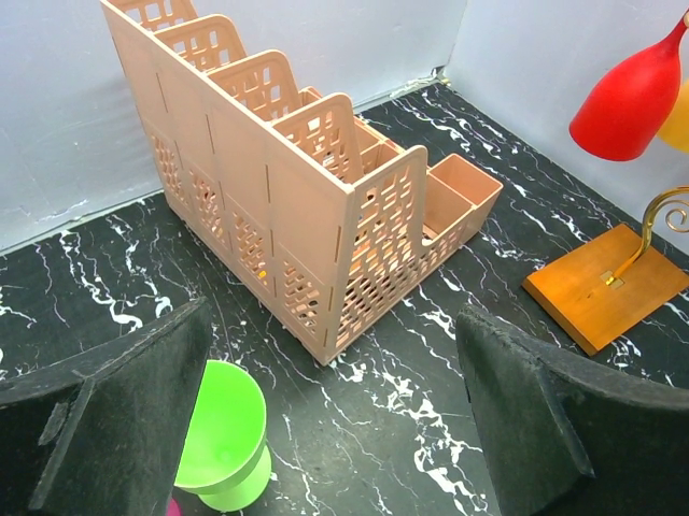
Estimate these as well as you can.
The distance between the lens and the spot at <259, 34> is 58.4 centimetres.
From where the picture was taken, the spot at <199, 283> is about 52.5 centimetres away.
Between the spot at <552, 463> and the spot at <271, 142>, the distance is 25.5 centimetres.
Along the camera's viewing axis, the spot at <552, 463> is 8.1 centimetres out.
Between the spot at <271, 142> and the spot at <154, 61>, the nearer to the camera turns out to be the spot at <271, 142>.
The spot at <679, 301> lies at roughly 57.1 centimetres from the camera.
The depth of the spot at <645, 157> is 64.3 centimetres.
